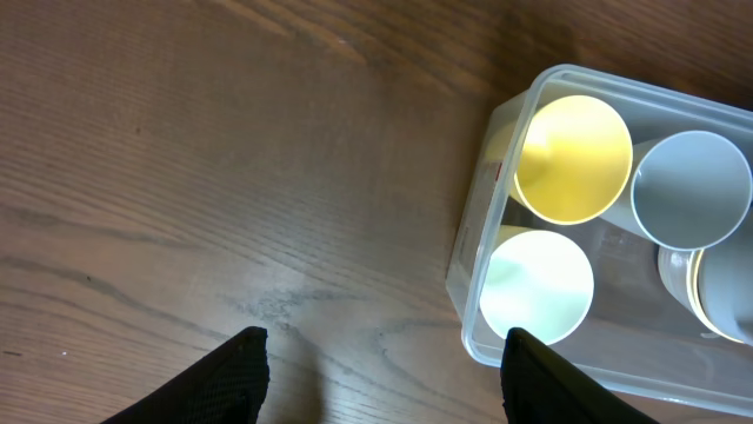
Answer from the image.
1. Which one are the fingertips closer to: the container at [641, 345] or the white cup at [680, 205]?
the white cup
